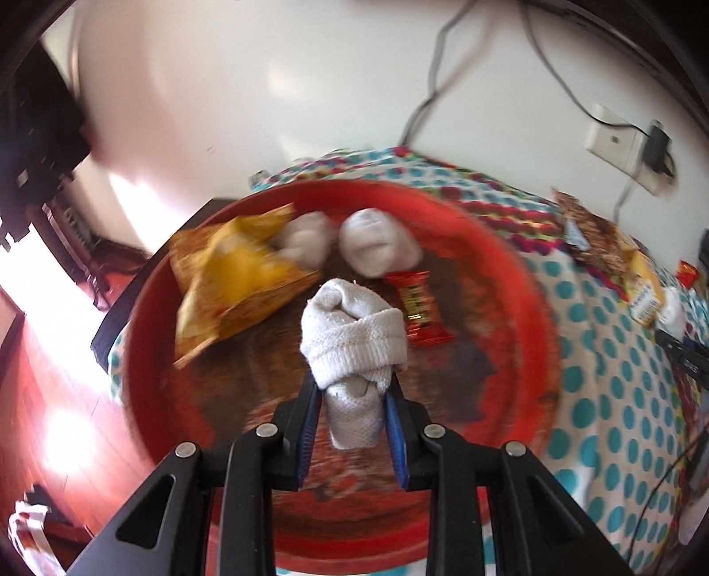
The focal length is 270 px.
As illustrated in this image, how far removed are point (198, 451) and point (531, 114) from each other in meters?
0.483

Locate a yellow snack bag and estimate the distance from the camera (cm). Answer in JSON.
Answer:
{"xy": [234, 278], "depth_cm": 16.6}

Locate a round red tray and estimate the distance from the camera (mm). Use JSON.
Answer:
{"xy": [523, 310], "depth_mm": 188}

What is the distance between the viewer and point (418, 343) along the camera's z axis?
190 millimetres

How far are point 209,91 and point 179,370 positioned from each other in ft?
1.838

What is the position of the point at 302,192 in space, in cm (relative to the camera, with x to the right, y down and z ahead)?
(-5.0, -12.3, 27.2)

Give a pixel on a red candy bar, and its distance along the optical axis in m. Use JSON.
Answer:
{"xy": [419, 305], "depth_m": 0.190}

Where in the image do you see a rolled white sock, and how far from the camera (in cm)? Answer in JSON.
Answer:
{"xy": [354, 336], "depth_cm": 10.6}

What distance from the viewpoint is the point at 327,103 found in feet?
1.187

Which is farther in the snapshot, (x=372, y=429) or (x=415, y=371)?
(x=415, y=371)

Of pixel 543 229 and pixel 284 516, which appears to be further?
pixel 543 229

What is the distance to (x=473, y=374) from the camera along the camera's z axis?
17.7 cm

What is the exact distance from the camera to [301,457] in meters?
0.070

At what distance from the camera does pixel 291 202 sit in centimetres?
27.4

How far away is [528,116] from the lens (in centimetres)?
25.7

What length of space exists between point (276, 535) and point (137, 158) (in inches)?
40.24

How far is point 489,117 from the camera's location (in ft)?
0.949

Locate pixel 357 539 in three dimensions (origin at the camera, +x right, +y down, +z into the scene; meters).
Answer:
(0.004, 0.130, 0.110)

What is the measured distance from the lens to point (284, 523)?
0.390 ft

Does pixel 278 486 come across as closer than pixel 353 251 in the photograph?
Yes
